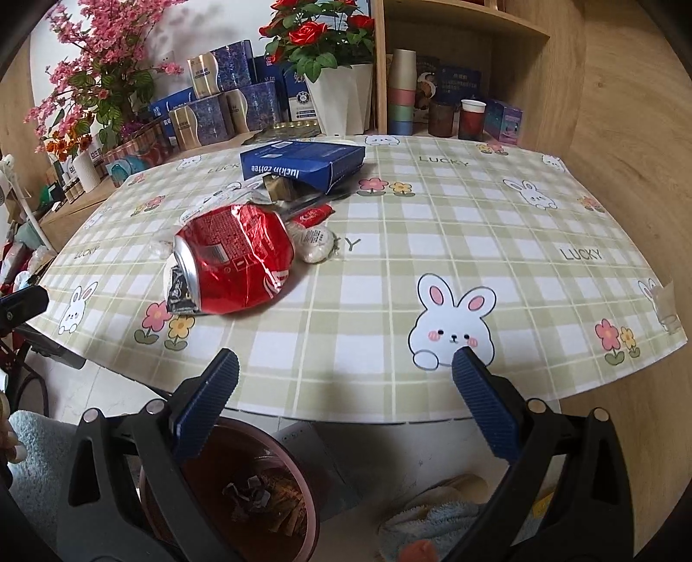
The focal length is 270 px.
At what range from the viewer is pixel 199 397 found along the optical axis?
72mm

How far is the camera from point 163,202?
1.304ft

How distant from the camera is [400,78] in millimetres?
483

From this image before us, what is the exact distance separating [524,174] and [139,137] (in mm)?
1042

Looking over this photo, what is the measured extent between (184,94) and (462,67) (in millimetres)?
989

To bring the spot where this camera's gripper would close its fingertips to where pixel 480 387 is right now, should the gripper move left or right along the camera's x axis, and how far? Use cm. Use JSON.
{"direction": "right", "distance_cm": 4.7}

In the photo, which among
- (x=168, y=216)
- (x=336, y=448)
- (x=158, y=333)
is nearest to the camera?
(x=158, y=333)

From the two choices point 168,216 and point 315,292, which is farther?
point 168,216

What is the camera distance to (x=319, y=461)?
51.4cm

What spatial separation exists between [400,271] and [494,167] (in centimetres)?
34.6

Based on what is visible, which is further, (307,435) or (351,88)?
(307,435)

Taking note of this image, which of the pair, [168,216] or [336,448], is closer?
[168,216]

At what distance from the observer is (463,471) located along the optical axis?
0.467 m

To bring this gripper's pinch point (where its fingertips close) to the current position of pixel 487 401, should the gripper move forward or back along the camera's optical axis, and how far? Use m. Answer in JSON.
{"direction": "back", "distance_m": 0.055}

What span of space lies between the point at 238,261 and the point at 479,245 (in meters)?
0.242

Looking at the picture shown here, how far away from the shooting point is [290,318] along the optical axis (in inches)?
8.43

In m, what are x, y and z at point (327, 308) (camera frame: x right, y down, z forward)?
(-0.016, 0.026, 0.219)

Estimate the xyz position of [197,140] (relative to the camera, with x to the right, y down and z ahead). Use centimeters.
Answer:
(-50.5, -46.4, 71.6)

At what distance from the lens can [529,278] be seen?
0.227 metres

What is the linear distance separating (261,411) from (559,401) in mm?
228

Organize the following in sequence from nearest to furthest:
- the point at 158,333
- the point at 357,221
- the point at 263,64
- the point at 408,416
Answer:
the point at 408,416 < the point at 158,333 < the point at 357,221 < the point at 263,64

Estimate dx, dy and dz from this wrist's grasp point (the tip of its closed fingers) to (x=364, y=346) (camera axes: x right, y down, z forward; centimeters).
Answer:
(1.2, 1.5, 6.4)

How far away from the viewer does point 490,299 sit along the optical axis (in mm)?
215

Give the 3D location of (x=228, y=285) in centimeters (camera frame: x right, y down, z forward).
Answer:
(-9.3, 0.6, 19.6)

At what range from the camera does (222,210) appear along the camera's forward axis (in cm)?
22.0

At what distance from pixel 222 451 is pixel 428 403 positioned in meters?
0.402

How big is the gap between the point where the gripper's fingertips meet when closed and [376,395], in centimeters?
6.1
